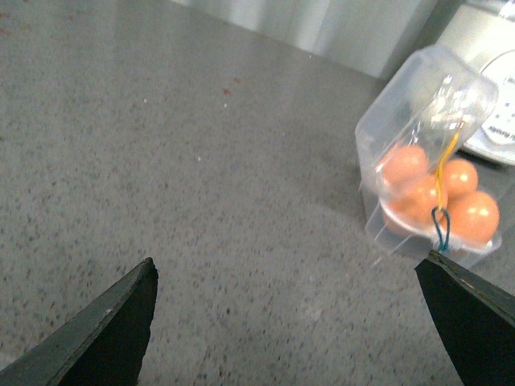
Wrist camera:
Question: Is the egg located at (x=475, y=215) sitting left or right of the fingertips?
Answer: right

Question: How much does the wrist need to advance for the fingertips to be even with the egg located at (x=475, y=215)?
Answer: 116 millimeters

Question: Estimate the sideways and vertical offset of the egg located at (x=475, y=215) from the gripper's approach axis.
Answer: right 149 millimeters / down 57 millimeters

